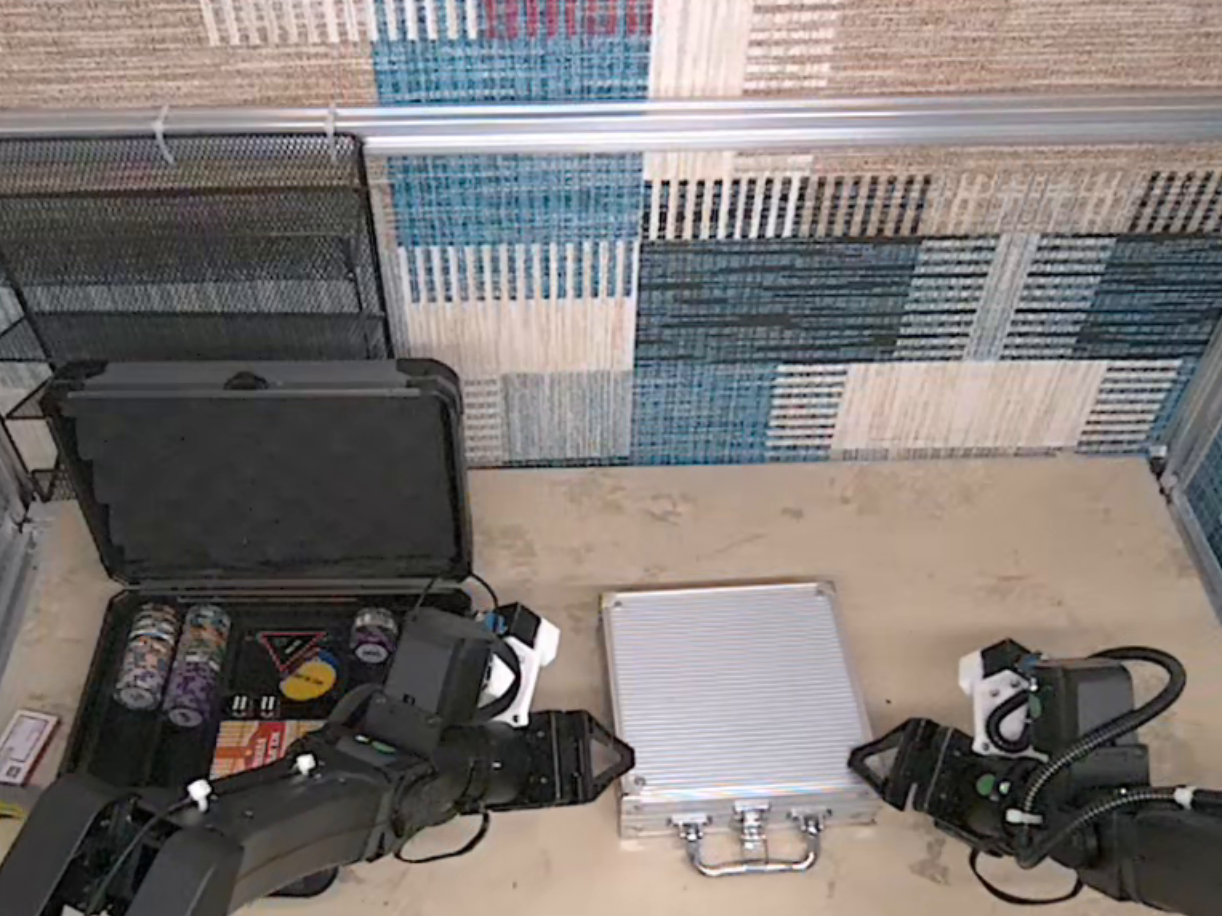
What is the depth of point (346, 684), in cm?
105.5
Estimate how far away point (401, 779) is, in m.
0.702
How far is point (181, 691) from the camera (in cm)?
101.8
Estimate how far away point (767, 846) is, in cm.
95.4
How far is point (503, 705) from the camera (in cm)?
83.3
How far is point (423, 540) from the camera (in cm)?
105.4
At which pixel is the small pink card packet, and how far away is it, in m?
(23, 740), 1.032 m
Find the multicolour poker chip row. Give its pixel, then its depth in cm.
(172, 652), 105.3 cm
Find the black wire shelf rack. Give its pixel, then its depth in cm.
(37, 265), 107.6 cm
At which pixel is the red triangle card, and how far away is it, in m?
(287, 647), 1.075 m
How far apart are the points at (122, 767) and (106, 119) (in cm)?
51.6
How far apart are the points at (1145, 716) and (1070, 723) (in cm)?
4.4
